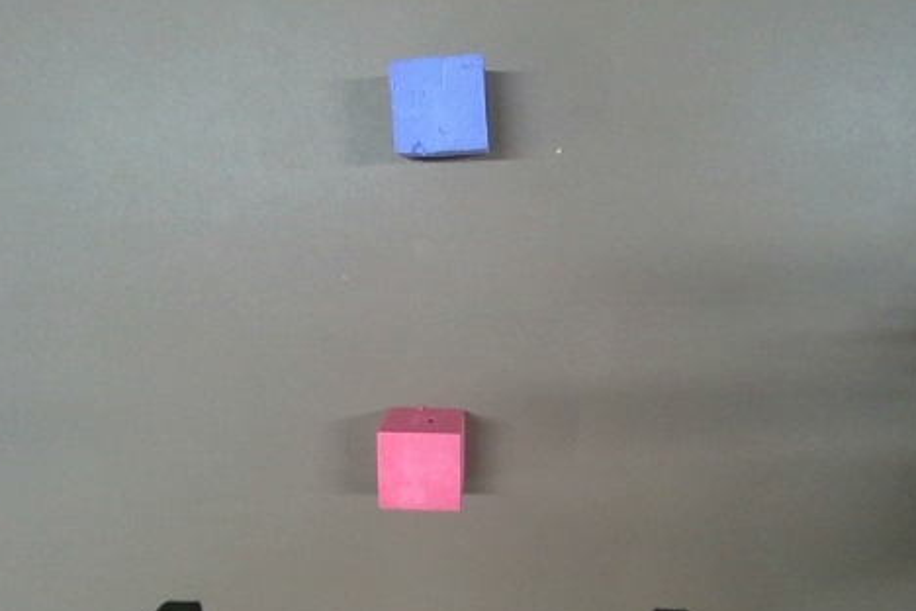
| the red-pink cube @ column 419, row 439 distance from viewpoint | 53.9 cm. |
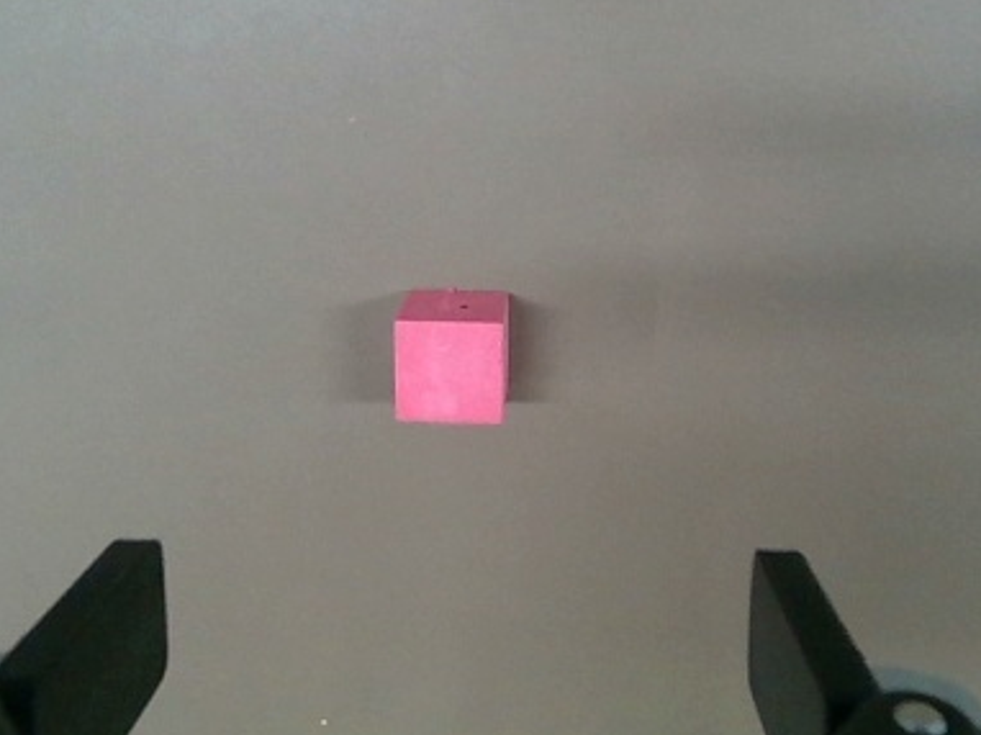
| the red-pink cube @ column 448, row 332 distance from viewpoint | 54.3 cm. |
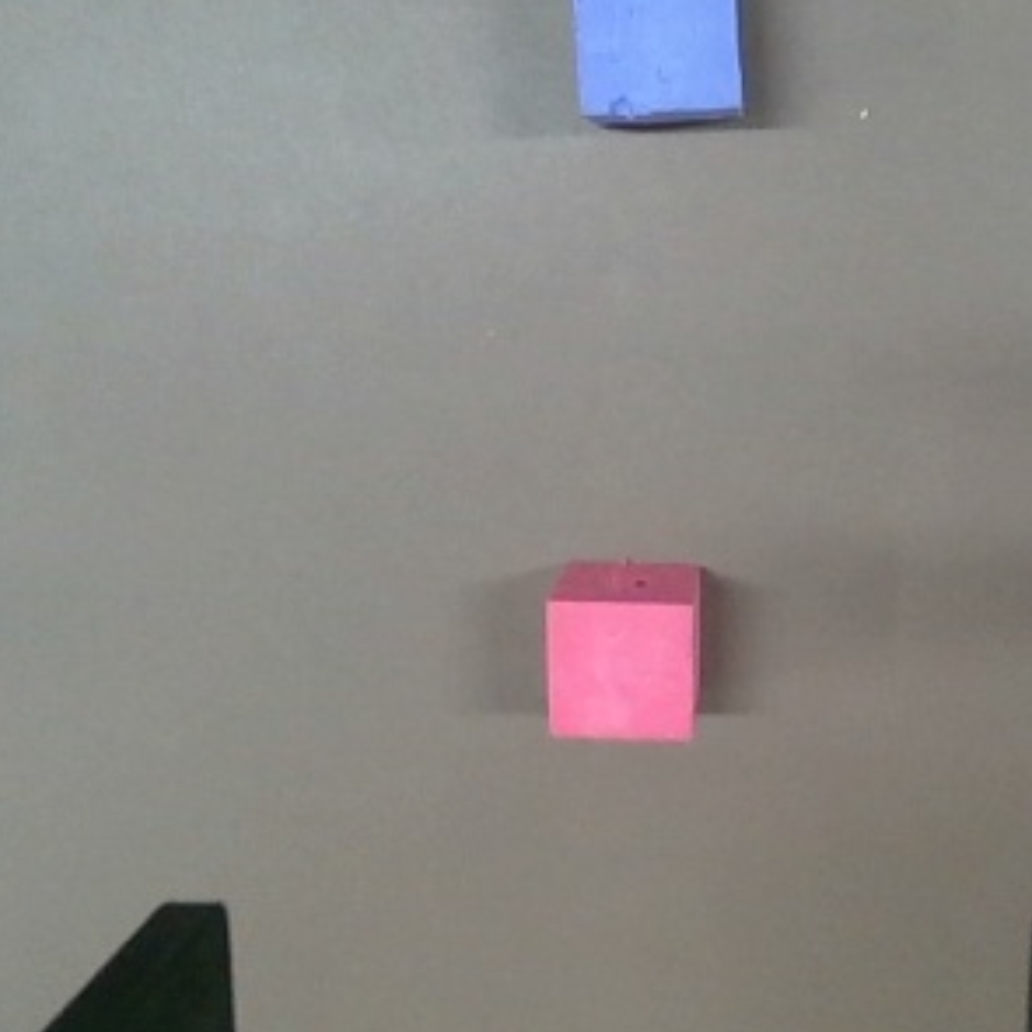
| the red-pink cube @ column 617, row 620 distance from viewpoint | 55.1 cm. |
